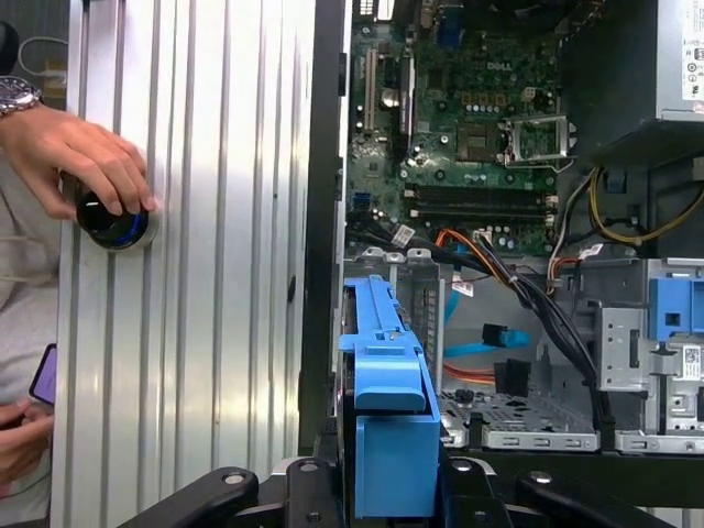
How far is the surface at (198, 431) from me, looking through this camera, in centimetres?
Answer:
47 centimetres.
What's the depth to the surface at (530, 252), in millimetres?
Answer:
461 millimetres.
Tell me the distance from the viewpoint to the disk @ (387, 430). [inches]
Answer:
4 inches.
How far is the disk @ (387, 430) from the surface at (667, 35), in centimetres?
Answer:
38 centimetres.
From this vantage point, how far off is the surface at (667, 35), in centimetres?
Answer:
32 centimetres.
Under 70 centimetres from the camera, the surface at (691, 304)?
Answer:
Yes.
